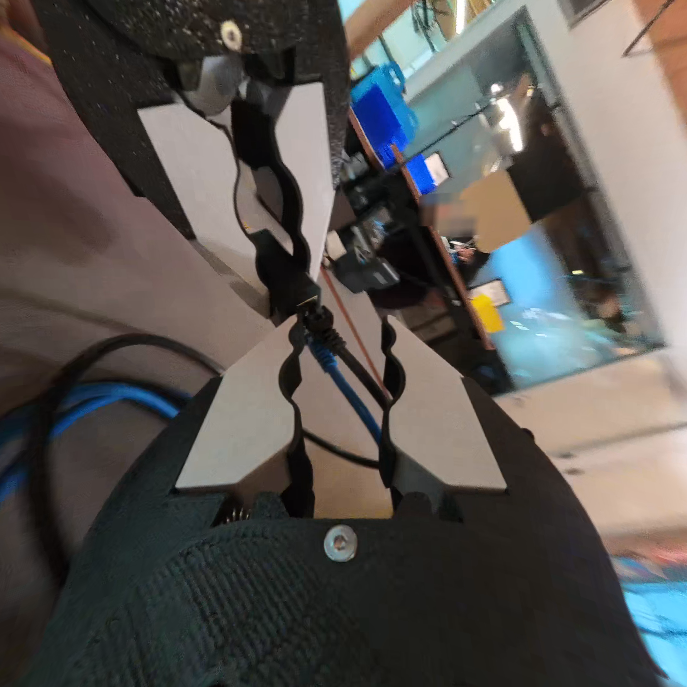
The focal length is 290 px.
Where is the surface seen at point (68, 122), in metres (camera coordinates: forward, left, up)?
(0.195, 0.187, 0.150)

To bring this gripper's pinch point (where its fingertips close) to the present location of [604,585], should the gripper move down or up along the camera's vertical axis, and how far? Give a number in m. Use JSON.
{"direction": "down", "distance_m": 0.054}

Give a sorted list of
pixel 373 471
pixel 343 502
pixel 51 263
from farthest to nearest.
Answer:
pixel 373 471
pixel 343 502
pixel 51 263

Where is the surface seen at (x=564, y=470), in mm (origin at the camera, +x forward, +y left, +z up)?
(3711, -2840, -1638)

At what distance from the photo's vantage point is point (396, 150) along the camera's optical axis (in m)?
1.468

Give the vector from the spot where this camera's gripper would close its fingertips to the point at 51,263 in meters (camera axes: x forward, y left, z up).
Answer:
(0.000, 0.155, 0.029)

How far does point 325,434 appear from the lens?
296 mm

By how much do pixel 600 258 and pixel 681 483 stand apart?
2.803 metres

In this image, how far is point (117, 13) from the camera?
7.2cm

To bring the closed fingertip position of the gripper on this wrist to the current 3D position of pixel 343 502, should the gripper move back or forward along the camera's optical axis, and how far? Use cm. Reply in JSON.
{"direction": "forward", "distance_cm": 12.4}

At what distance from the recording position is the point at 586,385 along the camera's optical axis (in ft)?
11.307

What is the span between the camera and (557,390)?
11.713ft

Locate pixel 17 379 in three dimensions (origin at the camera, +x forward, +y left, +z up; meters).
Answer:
(0.125, 0.141, -0.016)

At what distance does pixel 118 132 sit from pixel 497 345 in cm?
414.1

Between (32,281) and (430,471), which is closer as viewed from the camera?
(430,471)

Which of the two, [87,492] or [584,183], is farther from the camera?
[584,183]

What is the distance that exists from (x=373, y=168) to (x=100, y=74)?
1872 mm

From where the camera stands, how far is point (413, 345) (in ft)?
0.360

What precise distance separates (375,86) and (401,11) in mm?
1310

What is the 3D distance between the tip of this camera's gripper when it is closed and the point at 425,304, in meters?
3.957

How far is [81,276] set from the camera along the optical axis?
0.163m

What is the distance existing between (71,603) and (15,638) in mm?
104

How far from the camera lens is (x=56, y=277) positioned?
0.500 ft

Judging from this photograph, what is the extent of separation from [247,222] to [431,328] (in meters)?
3.901

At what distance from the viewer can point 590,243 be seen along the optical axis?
10.219ft

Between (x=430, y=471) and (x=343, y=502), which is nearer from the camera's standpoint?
(x=430, y=471)

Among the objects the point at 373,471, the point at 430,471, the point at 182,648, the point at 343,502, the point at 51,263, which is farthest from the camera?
the point at 373,471
